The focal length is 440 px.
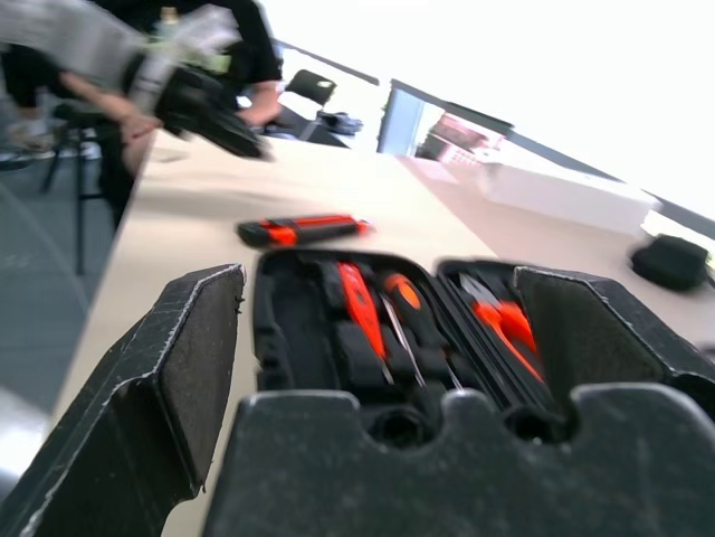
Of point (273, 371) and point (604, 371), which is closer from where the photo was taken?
point (604, 371)

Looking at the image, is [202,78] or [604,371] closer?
[604,371]

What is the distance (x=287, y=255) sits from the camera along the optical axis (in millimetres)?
348

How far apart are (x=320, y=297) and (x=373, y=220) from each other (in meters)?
0.20

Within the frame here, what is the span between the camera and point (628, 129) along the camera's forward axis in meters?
0.88

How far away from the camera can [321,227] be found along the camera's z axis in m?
0.44

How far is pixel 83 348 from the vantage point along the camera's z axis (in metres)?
0.25

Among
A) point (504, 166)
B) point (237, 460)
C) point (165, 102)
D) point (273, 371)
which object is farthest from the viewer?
point (504, 166)

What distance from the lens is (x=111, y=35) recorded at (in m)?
0.38

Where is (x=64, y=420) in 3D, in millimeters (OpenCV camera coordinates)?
(-37, 20, 56)

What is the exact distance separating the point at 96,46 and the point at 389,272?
323 mm

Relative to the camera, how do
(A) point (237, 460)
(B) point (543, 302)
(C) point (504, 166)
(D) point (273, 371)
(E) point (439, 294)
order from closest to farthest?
1. (A) point (237, 460)
2. (B) point (543, 302)
3. (D) point (273, 371)
4. (E) point (439, 294)
5. (C) point (504, 166)

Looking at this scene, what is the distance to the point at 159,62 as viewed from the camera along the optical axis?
0.39 metres

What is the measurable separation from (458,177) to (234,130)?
0.47 metres

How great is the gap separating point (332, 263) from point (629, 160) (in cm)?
80.1

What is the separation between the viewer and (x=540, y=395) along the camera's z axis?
0.839 ft

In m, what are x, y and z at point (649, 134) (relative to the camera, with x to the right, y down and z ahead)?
(0.574, -0.252, 0.848)

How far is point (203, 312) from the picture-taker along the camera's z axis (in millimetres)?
76

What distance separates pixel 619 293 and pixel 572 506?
4.4 cm

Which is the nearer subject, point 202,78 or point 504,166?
point 202,78

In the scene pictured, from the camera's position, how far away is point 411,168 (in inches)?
30.43

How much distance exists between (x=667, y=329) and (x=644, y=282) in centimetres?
56.8

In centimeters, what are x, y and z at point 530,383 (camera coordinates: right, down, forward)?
(10.6, 7.1, 26.4)
